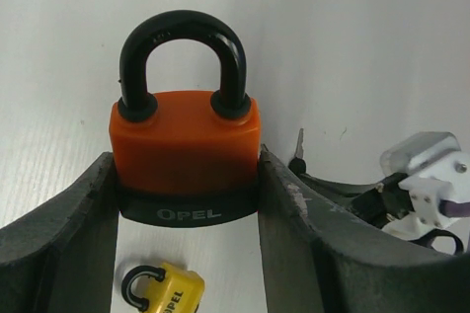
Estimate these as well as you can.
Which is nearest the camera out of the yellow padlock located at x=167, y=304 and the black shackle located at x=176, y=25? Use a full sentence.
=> Comparing how far the yellow padlock located at x=167, y=304 and the black shackle located at x=176, y=25 are from the camera, the nearer is the black shackle.
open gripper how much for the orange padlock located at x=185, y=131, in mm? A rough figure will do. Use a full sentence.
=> The orange padlock located at x=185, y=131 is roughly 43 mm across.
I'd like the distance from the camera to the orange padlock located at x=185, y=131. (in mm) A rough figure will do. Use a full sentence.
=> Looking through the camera, the orange padlock located at x=185, y=131 is about 121 mm away.
